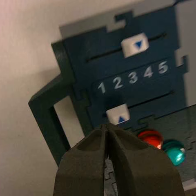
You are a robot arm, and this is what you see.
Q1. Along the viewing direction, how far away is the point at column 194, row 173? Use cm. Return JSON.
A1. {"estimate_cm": 21.7}

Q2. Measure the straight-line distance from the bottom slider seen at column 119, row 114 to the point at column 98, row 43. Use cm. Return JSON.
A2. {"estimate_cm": 6.4}

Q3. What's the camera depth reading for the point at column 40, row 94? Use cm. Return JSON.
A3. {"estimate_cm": 15.3}

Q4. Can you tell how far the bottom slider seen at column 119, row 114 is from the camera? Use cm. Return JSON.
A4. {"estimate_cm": 15.7}

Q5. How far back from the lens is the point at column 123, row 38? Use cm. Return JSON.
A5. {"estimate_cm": 14.9}

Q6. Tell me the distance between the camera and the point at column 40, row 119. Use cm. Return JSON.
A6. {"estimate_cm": 16.0}

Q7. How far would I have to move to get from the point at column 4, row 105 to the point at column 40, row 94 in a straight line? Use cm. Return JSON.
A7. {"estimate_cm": 11.5}

